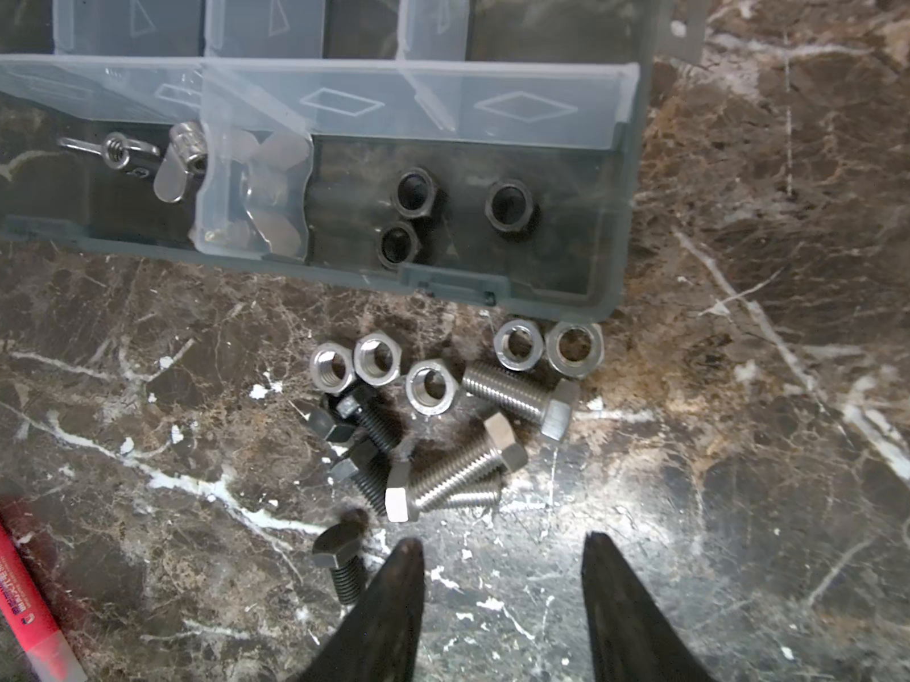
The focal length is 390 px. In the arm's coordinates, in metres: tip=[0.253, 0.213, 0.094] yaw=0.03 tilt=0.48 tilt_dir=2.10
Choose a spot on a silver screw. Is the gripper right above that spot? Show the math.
Silver screw: at (545, 406)
Going straight down, the gripper lands at: (545, 445)
Error right in the picture ≈ 0.003 m
Error up in the picture ≈ 0.021 m
Picture right, in the arm's axes = (cos(yaw), sin(yaw)) = (cos(0.03), sin(0.03)) = (1.000, 0.030)
Picture up, in the arm's axes = (-sin(yaw), cos(yaw)) = (-0.030, 1.000)
Move = error right × picture right + error up × picture up = 0.003 × (1.000, 0.030) + 0.021 × (-0.030, 1.000) = (0.002, 0.021) m
New position = tip + move = (0.253, 0.213) + (0.002, 0.021) = (0.255, 0.234) m
Length of the move = √(0.002² + 0.021²) = 0.021 m
Lined up (within 0.02 m)? 0.021 ≥ 0.02, so no
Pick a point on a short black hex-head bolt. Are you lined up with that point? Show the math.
Short black hex-head bolt: at (336, 550)
Going straight down, the gripper lands at: (545, 445)
Error right in the picture ≈ -0.096 m
Error up in the picture ≈ -0.048 m
Picture right, in the arm's axes = (cos(yaw), sin(yaw)) = (cos(0.03), sin(0.03)) = (1.000, 0.030)
Picture up, in the arm's axes = (-sin(yaw), cos(yaw)) = (-0.030, 1.000)
Move = error right × picture right + error up × picture up = -0.096 × (1.000, 0.030) + (-0.048) × (-0.030, 1.000) = (-0.095, -0.051) m
New position = tip + move = (0.253, 0.213) + (-0.095, -0.051) = (0.158, 0.162) m
Length of the move = √((-0.095)² + (-0.051)²) = 0.108 m
Lined up (within 0.02 m)? 0.108 ≥ 0.02, so no
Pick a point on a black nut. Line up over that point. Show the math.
Black nut: at (511, 204)
Going straight down, the gripper lands at: (545, 445)
Error right in the picture ≈ -0.013 m
Error up in the picture ≈ 0.099 m
Picture right, in the arm's axes = (cos(yaw), sin(yaw)) = (cos(0.03), sin(0.03)) = (1.000, 0.030)
Picture up, in the arm's axes = (-sin(yaw), cos(yaw)) = (-0.030, 1.000)
Move = error right × picture right + error up × picture up = -0.013 × (1.000, 0.030) + 0.099 × (-0.030, 1.000) = (-0.016, 0.099) m
New position = tip + move = (0.253, 0.213) + (-0.016, 0.099) = (0.237, 0.312) m
Length of the move = √((-0.016)² + 0.099²) = 0.100 m
Already lined up (within 0.02 m)? 0.100 ≥ 0.02, so no
